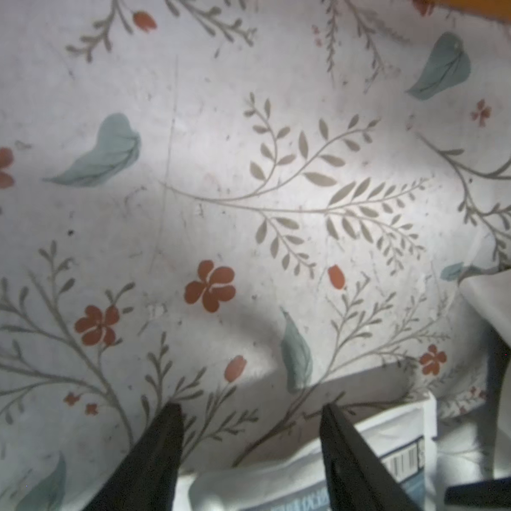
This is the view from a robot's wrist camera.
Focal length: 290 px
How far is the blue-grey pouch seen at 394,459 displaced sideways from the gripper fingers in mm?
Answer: right 56
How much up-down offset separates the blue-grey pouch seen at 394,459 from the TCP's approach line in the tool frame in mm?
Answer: down 27
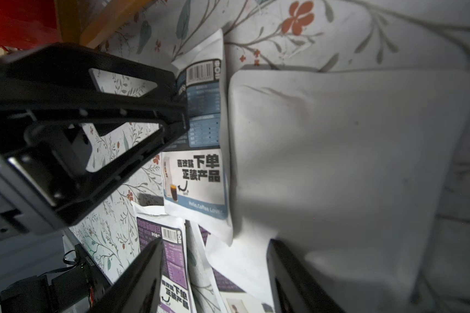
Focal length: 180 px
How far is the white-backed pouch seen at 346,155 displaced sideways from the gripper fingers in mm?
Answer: right 60
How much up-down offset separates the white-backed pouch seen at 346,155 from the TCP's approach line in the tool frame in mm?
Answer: up 46
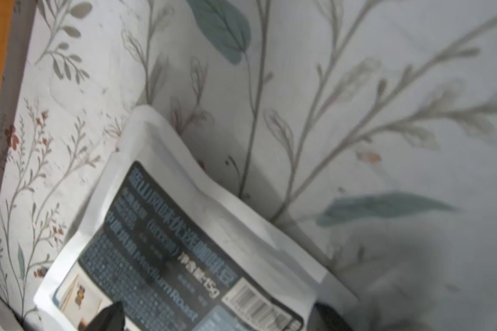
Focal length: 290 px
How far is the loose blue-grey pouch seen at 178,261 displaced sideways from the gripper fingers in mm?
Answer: left 17
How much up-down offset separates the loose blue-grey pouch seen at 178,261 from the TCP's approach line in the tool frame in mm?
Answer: up 5
